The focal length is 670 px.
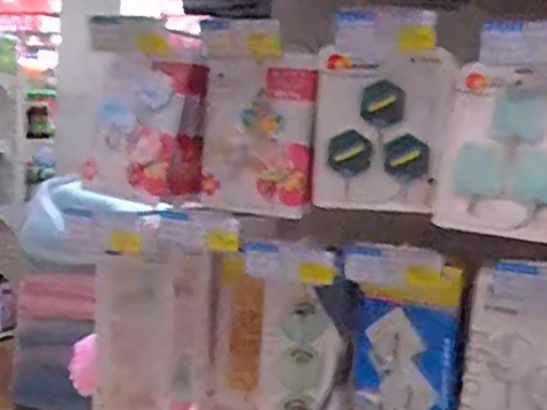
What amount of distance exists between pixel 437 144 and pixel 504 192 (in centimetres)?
9.4

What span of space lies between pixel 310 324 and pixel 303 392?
8.5cm

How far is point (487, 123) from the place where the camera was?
0.67 meters

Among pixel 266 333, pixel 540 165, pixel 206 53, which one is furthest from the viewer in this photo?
pixel 266 333

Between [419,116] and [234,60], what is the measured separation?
0.21 metres

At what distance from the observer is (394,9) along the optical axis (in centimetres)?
67.9

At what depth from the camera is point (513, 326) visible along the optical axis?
68.1 centimetres

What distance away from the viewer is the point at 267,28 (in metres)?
0.70

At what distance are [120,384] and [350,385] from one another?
302mm

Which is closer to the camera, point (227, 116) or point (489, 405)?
point (489, 405)

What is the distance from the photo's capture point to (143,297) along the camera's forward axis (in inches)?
32.13

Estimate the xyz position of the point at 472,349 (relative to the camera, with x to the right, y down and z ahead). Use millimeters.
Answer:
(208, 151, 701)

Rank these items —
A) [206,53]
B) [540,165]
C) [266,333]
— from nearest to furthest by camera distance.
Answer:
[540,165] < [206,53] < [266,333]

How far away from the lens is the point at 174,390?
0.90 m

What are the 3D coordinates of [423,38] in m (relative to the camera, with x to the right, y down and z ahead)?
(0.153, -0.170, 0.685)

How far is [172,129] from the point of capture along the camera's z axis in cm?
77.2

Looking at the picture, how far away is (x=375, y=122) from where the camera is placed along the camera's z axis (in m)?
0.72

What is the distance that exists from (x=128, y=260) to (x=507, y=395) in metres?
0.44

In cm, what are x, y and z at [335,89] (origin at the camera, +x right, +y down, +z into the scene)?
(6.6, -12.2, 71.3)

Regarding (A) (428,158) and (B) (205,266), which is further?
(B) (205,266)

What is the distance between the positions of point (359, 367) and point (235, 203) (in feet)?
0.79

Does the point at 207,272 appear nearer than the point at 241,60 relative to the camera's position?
No

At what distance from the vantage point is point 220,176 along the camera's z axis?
0.80 m
